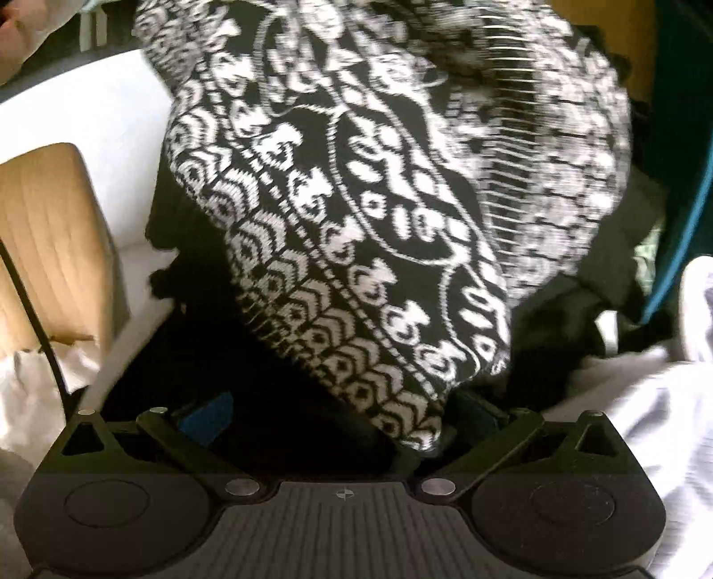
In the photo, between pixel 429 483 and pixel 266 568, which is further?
pixel 429 483

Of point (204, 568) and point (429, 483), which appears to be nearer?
point (204, 568)

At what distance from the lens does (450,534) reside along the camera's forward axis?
43mm

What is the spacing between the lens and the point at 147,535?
38 mm

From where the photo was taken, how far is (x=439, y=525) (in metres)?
0.046

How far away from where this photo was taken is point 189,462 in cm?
6.3

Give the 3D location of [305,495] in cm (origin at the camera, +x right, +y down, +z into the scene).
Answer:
(-0.7, 3.4, 5.5)

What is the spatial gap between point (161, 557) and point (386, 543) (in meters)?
0.035

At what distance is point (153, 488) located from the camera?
0.165 ft

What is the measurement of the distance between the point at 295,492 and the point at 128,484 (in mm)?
34

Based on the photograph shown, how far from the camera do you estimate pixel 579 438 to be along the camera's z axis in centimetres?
6.4

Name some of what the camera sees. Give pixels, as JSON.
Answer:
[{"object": "sweater", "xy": [379, 201]}]

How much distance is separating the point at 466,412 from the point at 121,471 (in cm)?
10.6

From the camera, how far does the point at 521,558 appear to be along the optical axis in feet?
0.113

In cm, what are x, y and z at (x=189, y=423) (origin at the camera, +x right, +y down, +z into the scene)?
(-4.7, 3.5, 9.2)

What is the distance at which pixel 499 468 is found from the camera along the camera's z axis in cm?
6.2
